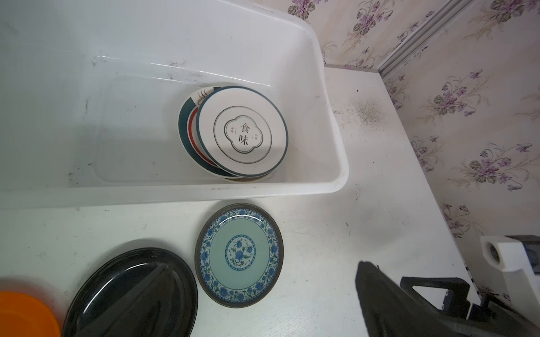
Identify whether the black plate at (137,297) is left or right of the gripper in the image. Use a full sentence.
=> In the photo, the black plate at (137,297) is found to the left of the gripper.
